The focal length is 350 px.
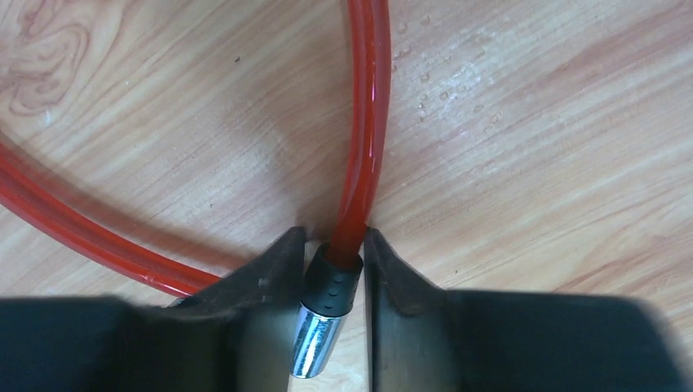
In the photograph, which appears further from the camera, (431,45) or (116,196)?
(116,196)

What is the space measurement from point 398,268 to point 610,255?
4.57 inches

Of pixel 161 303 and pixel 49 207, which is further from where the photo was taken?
pixel 161 303

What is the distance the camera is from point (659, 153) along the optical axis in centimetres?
13.3

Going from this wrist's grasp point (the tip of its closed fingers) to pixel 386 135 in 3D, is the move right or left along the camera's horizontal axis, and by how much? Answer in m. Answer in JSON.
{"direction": "right", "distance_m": 0.022}

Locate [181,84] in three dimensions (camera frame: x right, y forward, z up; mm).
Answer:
(-58, 127, 40)

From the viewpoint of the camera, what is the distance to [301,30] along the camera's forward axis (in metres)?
0.119

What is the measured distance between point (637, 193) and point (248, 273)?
15.3cm

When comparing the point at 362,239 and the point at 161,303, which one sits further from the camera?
the point at 161,303

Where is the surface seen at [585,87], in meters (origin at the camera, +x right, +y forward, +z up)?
(0.087, 0.124, 0.038)

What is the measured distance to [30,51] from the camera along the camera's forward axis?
4.84 inches

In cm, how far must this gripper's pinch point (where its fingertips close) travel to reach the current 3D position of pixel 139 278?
8.6

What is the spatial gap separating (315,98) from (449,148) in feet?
0.176

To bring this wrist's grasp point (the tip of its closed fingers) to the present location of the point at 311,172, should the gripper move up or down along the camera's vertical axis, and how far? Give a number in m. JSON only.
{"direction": "up", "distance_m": 0.026}

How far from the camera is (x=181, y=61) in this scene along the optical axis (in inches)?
4.86

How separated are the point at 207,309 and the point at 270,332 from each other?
0.84 inches

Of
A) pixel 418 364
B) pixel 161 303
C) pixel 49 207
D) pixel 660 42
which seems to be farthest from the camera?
pixel 161 303

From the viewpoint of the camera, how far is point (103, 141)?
13.6cm

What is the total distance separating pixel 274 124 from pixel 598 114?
12.0 cm

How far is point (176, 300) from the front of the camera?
16.6 cm

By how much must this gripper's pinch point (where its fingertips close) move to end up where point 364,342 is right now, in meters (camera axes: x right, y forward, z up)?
(0.017, 0.026, -0.057)

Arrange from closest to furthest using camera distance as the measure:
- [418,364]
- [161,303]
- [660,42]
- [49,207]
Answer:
[418,364] < [660,42] < [49,207] < [161,303]

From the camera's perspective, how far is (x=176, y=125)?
133 millimetres

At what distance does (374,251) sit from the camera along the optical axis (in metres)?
0.112

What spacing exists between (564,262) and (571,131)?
6.0 cm

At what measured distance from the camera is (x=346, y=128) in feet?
0.433

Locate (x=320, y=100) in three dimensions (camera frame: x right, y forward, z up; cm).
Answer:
(-0.8, 12.8, 3.4)
